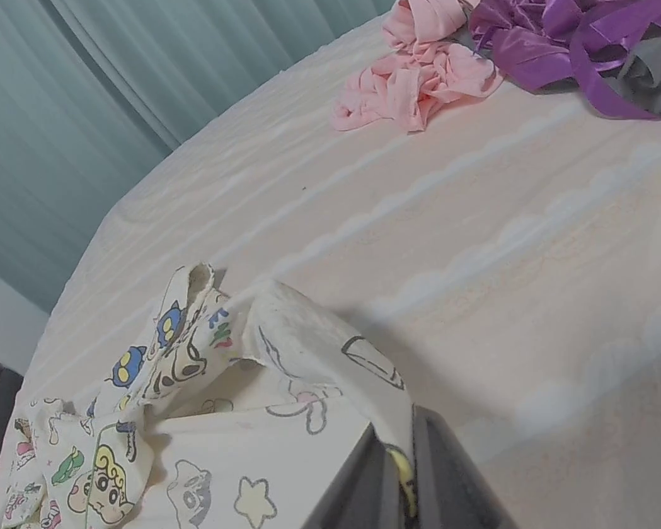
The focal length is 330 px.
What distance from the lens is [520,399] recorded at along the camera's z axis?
103mm

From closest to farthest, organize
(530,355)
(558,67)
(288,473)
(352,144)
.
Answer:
1. (530,355)
2. (288,473)
3. (558,67)
4. (352,144)

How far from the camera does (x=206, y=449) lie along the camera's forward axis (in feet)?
0.530

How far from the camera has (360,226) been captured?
218 mm

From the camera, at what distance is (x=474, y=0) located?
0.244 metres

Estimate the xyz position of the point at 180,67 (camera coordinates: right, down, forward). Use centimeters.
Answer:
(-64.1, -77.7, 116.8)

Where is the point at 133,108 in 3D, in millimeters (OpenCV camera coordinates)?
(-869, -641, 1240)

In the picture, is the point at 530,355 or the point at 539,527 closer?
the point at 539,527

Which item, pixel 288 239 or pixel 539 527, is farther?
pixel 288 239

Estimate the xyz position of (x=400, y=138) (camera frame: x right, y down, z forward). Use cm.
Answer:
(5.8, -10.8, 26.3)

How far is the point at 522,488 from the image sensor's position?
8.6 centimetres

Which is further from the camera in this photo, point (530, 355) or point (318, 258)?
point (318, 258)

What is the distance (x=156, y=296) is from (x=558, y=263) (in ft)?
1.237

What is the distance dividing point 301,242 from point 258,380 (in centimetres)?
10.7

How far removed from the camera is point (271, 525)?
122 mm

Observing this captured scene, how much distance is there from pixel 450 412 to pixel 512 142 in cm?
17.0

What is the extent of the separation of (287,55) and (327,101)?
985 mm

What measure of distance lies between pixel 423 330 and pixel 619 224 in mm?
106

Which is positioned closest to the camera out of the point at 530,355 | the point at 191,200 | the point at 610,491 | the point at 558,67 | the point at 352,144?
the point at 610,491

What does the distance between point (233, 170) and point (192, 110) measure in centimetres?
106.9

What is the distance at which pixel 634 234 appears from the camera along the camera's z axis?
0.104 m

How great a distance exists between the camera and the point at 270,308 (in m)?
0.148

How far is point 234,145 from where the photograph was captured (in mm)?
572
